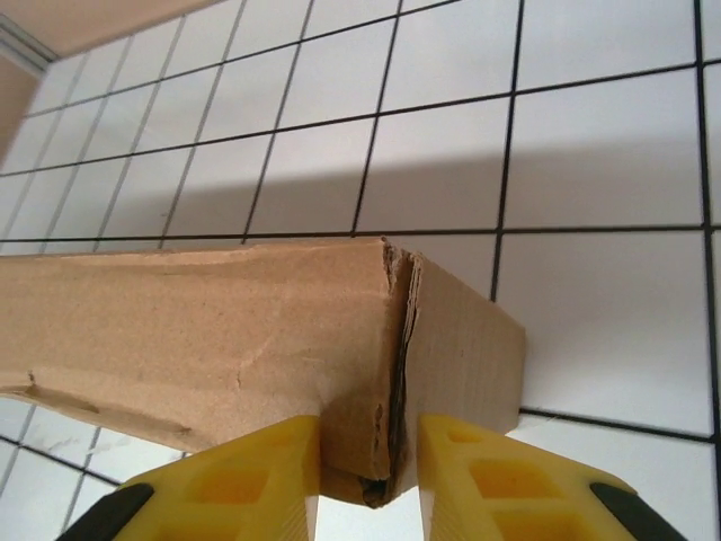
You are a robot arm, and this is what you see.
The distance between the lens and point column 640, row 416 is 202 millimeters.
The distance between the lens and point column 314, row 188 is 342 millimeters.
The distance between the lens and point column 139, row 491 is 62 millimeters.
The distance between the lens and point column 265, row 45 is 439 millimeters.
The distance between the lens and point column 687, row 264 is 215 millimeters.
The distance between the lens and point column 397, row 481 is 88 millimeters.
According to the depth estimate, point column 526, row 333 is 237 millimeters from the camera.
